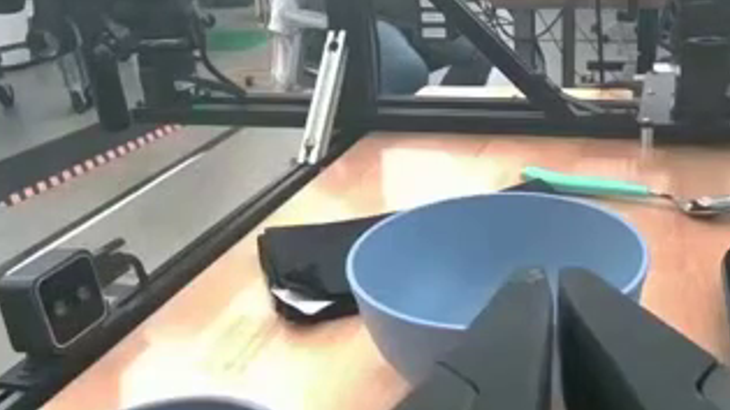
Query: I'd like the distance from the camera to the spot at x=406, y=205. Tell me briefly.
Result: 624 mm.
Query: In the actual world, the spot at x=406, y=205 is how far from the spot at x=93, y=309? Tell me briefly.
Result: Roughly 252 mm in a straight line.
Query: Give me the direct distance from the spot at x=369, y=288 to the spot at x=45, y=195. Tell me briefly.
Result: It's about 3071 mm.
